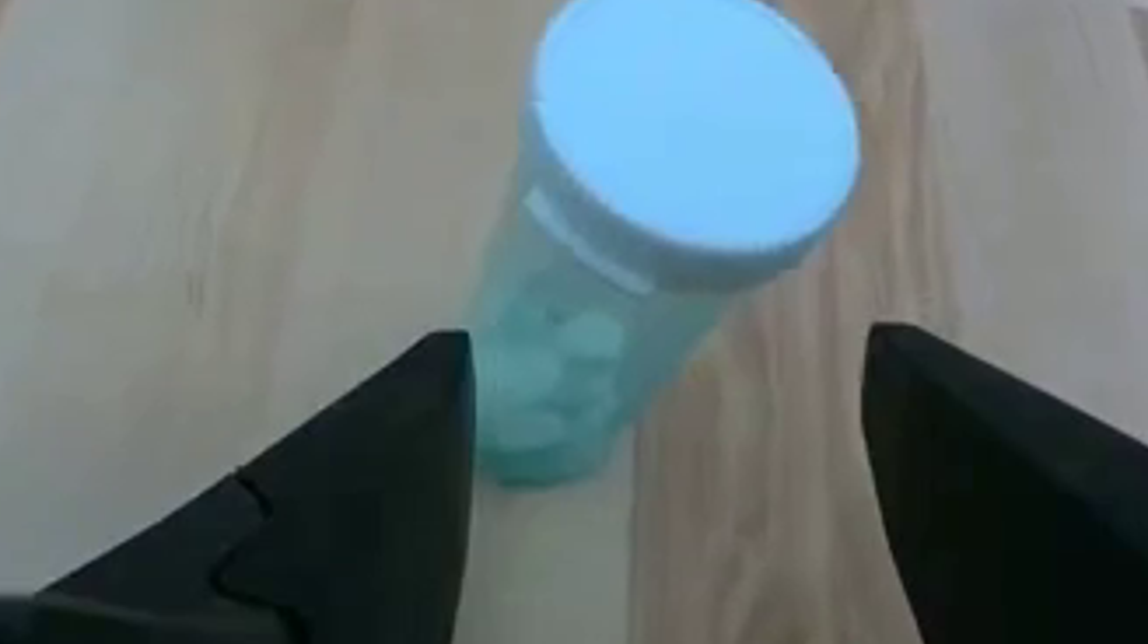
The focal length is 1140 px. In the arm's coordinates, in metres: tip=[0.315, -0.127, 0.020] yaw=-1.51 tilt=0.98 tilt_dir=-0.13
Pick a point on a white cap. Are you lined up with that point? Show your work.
White cap: at (687, 124)
Spot straight below the gripper: (669, 380)
Gap right in the image ≈ -0.010 m
Gap up in the image ≈ 0.005 m
Image right, in the arm's axes = (cos(yaw), sin(yaw)) = (cos(-1.51), sin(-1.51)) = (0.061, -0.998)
Image up, in the arm's axes = (-sin(yaw), cos(yaw)) = (0.998, 0.061)
Move = gap right × image right + gap up × image up = -0.010 × (0.061, -0.998) + 0.005 × (0.998, 0.061) = (0.004, 0.010) m
Target = tip + move = (0.315, -0.127) + (0.004, 0.010) = (0.319, -0.117) m
Distance to move = √(0.004² + 0.010²) = 0.011 m
Lined up (within 0.02 m)? 0.011 < 0.02, so yes
